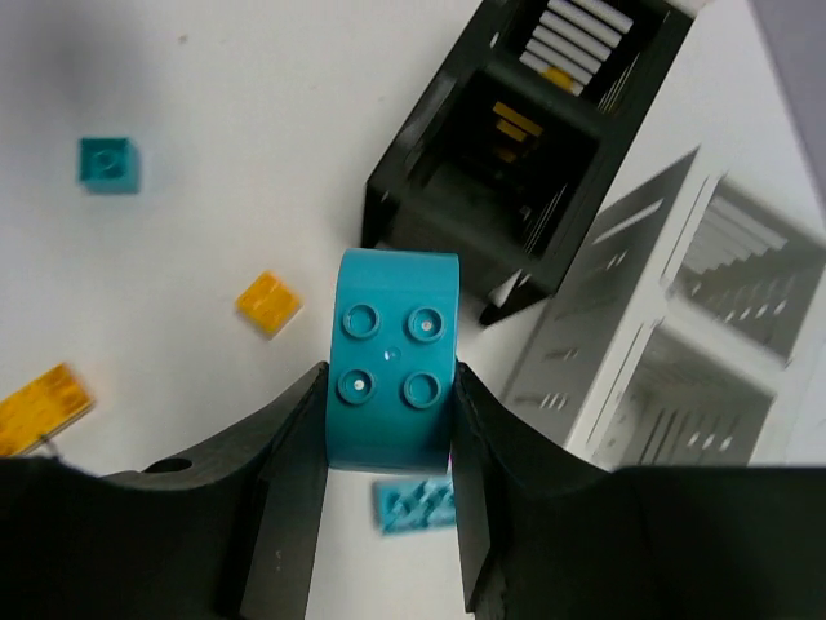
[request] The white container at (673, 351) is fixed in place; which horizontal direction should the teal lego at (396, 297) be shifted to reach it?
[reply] Right
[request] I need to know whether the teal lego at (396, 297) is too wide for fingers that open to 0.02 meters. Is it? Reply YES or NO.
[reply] YES
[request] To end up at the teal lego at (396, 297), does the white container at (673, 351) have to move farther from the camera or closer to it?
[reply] Closer
